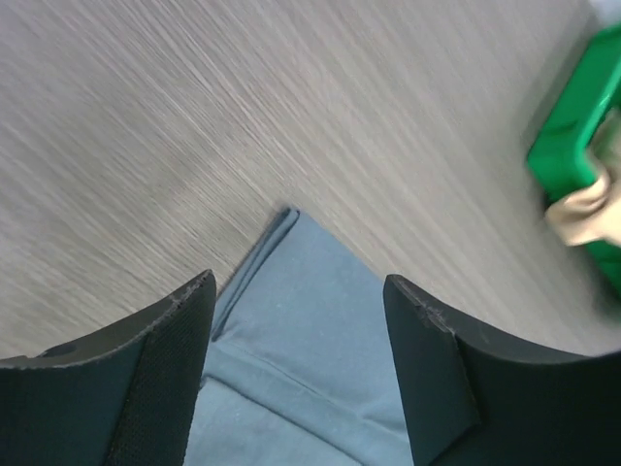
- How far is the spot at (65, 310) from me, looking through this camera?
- Roughly 8.6 inches
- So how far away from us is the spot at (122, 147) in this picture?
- Roughly 9.1 inches
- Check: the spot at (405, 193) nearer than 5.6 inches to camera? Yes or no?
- No
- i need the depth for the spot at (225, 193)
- Roughly 10.2 inches
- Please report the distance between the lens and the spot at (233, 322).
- Roughly 10.4 inches
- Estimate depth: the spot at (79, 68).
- Roughly 8.6 inches
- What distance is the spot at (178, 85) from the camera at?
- Roughly 9.6 inches
